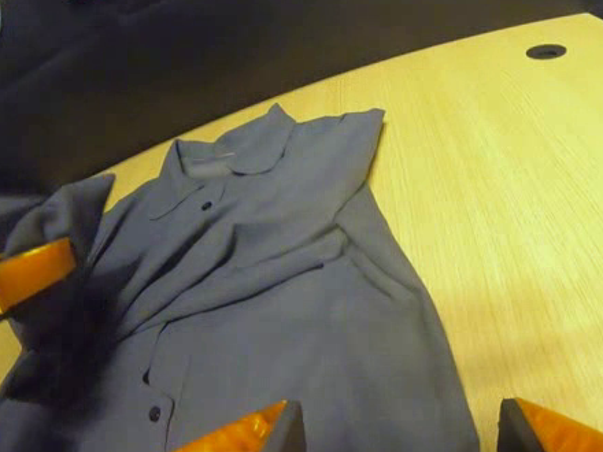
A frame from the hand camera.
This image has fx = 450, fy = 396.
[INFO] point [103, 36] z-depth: 54.9 centimetres.
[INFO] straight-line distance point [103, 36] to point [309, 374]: 59.0 centimetres.
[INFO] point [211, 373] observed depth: 31.0 centimetres.
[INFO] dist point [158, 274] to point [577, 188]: 38.9 centimetres.
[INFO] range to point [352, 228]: 33.0 centimetres.
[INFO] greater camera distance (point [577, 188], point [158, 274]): Point [158, 274].
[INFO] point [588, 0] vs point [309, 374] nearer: Point [309, 374].
